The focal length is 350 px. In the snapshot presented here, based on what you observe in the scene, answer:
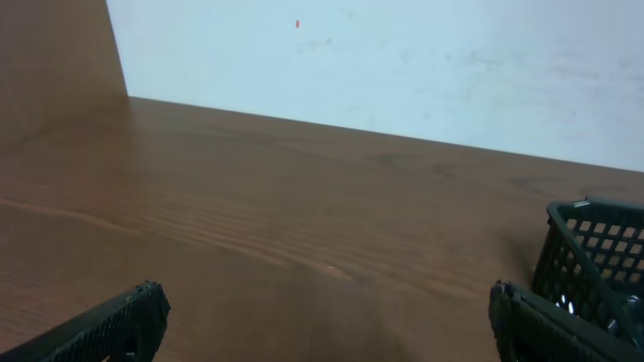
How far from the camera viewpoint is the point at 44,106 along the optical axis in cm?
54.3

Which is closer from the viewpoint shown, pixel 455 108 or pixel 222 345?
pixel 222 345

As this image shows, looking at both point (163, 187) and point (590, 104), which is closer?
point (163, 187)

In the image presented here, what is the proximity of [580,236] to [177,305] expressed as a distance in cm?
35.5

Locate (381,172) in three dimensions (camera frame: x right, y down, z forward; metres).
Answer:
(0.086, -0.012, 0.498)

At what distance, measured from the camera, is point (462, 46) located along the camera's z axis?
51.5 cm

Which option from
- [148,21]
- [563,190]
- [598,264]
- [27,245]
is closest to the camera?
[598,264]

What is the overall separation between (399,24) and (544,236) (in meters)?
0.354

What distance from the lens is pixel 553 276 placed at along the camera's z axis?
0.928 ft

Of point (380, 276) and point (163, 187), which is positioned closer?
point (380, 276)

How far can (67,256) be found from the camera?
325 millimetres

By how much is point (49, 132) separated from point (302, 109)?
1.329 feet

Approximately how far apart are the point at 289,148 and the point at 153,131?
9.03 inches

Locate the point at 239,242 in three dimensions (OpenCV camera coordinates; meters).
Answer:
(-0.084, 0.063, 0.356)

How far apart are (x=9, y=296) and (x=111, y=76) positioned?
0.498 meters

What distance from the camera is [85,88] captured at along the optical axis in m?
0.610

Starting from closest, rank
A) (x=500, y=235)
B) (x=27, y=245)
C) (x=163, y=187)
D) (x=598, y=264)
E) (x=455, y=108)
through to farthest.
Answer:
(x=598, y=264) < (x=27, y=245) < (x=500, y=235) < (x=163, y=187) < (x=455, y=108)

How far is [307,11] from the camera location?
545mm

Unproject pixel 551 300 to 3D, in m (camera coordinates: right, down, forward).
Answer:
(0.192, 0.100, 0.285)

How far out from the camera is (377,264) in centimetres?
34.2

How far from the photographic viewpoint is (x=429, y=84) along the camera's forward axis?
1.820 feet

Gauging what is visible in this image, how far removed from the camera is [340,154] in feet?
1.772

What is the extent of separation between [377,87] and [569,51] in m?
0.278
